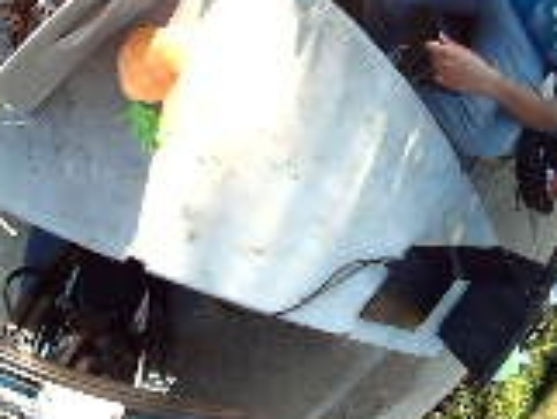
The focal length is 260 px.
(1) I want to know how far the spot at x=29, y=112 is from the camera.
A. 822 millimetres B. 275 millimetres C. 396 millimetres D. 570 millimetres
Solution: B
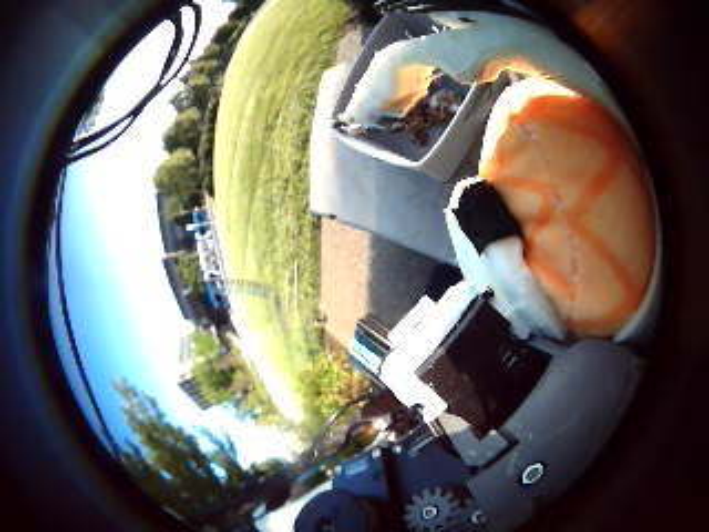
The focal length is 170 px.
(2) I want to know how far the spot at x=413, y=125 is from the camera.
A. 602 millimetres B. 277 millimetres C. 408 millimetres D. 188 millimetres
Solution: B
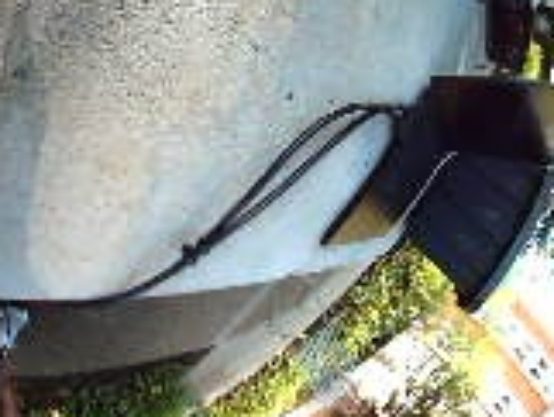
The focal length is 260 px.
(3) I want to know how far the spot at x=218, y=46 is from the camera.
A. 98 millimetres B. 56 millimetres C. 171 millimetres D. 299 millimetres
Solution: A
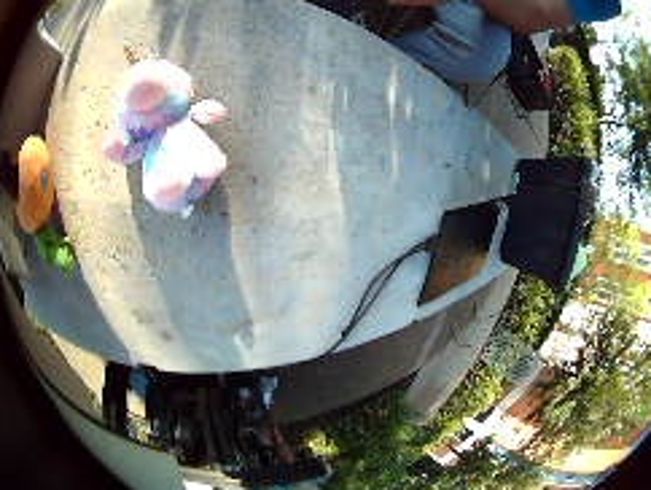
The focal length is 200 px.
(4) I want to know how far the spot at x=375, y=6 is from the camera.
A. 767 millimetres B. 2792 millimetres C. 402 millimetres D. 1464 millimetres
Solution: C
